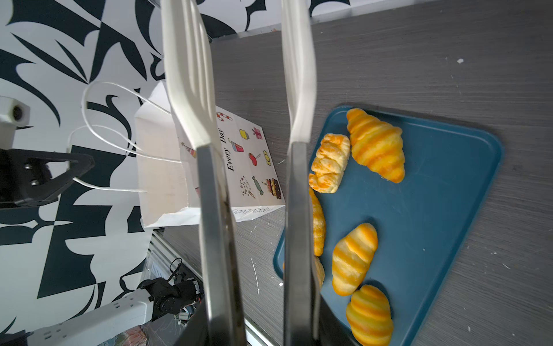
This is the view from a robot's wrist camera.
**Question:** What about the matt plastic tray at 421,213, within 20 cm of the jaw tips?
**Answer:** no

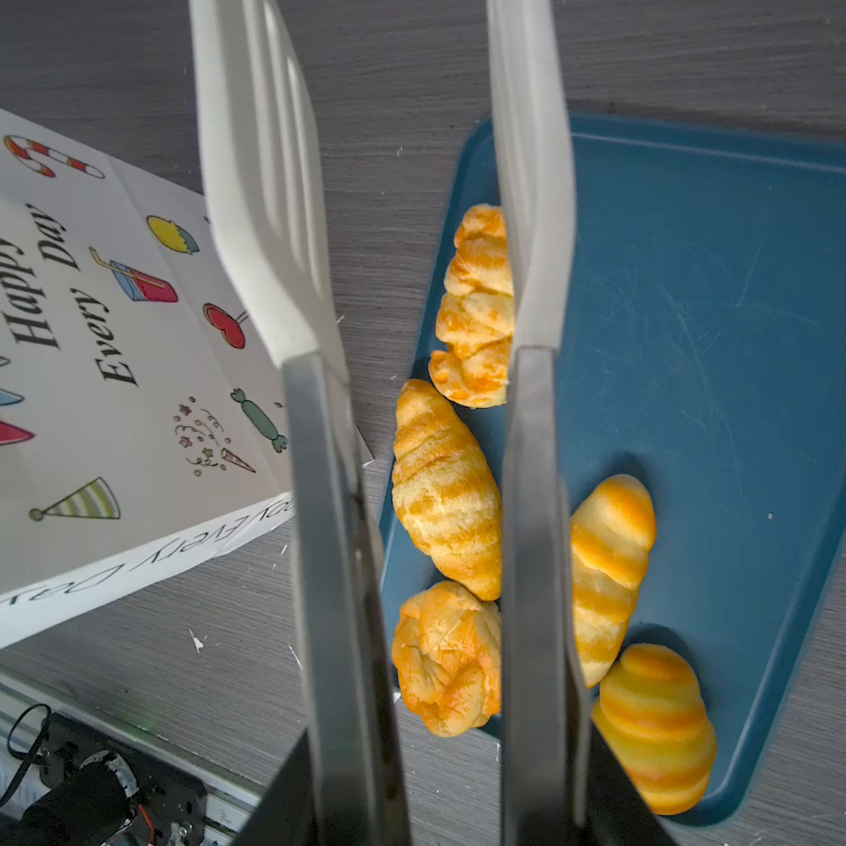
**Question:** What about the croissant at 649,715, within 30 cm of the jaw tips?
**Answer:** yes

